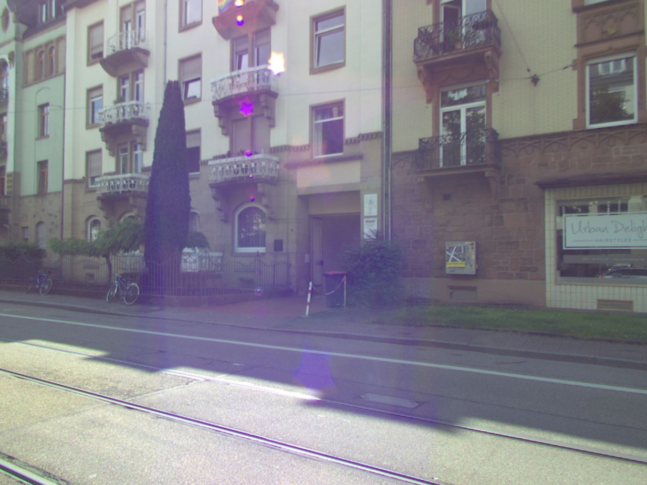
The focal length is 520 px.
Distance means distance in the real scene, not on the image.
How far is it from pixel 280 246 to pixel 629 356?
13176 mm

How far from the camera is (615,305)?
15.6 meters

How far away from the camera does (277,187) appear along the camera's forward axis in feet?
68.6

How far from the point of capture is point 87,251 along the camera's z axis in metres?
20.8

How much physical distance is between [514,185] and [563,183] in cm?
163

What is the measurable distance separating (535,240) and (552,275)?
1.12 m

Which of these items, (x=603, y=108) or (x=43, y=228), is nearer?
(x=603, y=108)

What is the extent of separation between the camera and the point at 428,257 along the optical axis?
59.7 feet

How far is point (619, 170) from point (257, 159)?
11617mm

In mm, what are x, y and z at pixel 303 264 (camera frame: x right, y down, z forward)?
(-849, 862, 20908)

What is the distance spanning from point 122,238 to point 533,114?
13.9 m

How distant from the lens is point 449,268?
17503mm

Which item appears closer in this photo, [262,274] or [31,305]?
[31,305]

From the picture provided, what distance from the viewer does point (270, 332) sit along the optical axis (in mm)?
11791

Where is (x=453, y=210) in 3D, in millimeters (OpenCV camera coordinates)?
(4144, -1008, 17827)

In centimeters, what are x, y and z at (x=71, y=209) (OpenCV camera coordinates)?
(-1430, -183, 2806)

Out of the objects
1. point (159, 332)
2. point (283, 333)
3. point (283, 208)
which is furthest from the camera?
point (283, 208)

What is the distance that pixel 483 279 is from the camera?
683 inches

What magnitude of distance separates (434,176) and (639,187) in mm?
5339

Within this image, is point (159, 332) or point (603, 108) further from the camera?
point (603, 108)

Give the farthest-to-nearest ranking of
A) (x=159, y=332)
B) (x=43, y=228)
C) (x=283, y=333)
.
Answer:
(x=43, y=228)
(x=283, y=333)
(x=159, y=332)

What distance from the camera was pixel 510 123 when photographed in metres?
17.1

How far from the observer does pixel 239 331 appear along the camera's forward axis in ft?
38.3
